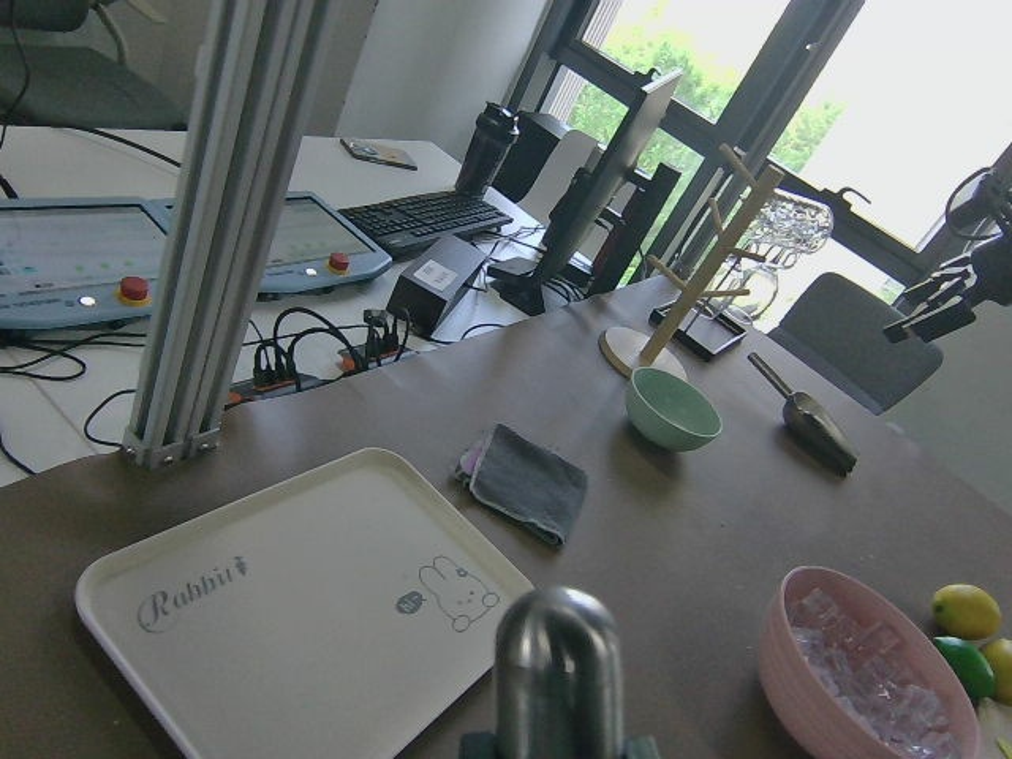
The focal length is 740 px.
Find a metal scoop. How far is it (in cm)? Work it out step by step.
Position in the image: (810, 422)
Edge pixels: (755, 353), (847, 472)
Apparent size = sqrt((847 - 755)^2 + (472 - 353)^2) = 150 px
Physical size: about 23.3 cm
Depth = focal length * physical size / apparent size = 740 * 23.3 / 150 = 114.9 cm
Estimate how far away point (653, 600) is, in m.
0.722
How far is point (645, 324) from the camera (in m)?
1.251
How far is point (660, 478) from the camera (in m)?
0.897
